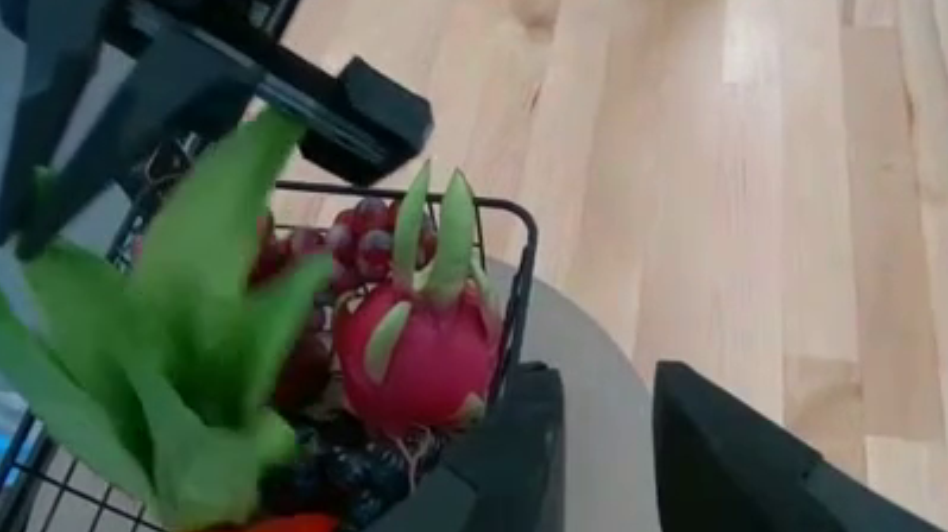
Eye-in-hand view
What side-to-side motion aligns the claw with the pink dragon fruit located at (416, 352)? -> 61mm left
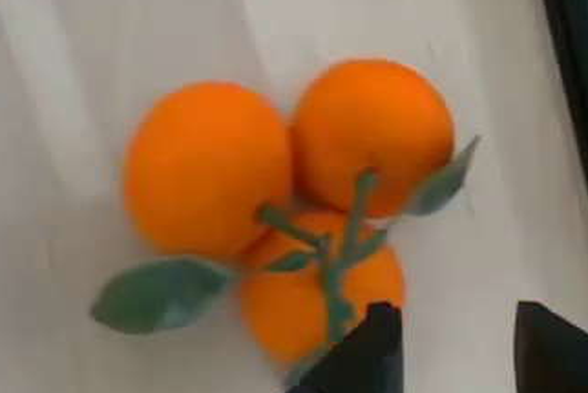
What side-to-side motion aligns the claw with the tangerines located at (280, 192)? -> 37mm left
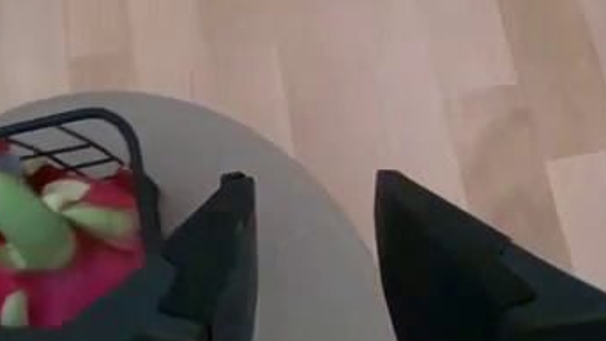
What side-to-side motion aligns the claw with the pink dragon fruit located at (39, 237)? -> 91mm left
